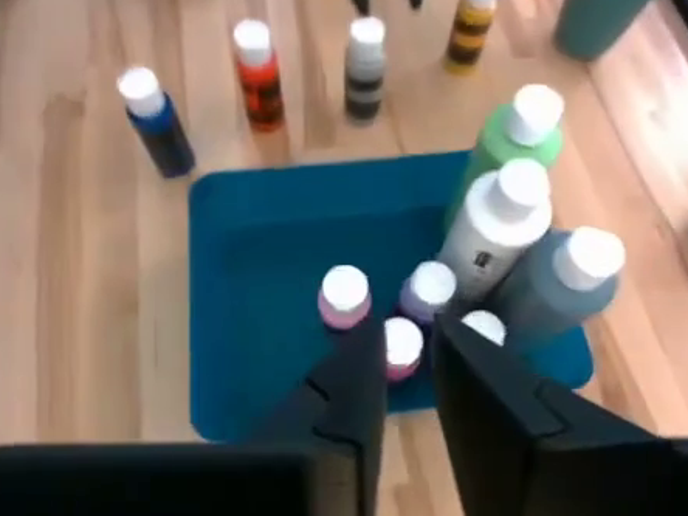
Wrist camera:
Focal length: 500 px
Pixel (96, 256) is at a depth of 41.4 centimetres.
From the lens, pixel (175, 2) is about 53.7 centimetres away.
In camera coordinates, pixel (98, 270) has a depth of 40.9 centimetres.
A string stretched from pixel (642, 17) to pixel (423, 453) would measure 52.8 centimetres.
